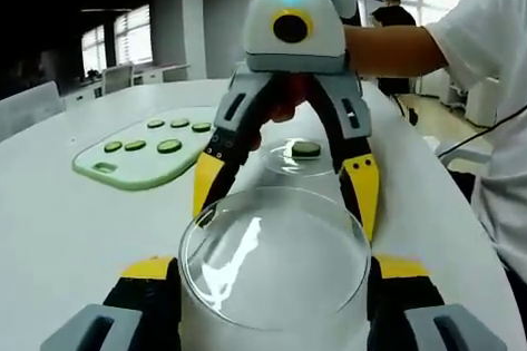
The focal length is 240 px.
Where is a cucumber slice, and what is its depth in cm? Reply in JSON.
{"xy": [303, 148], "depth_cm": 25.3}
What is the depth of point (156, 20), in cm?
374.5
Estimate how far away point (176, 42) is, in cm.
381.0
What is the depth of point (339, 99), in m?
0.166
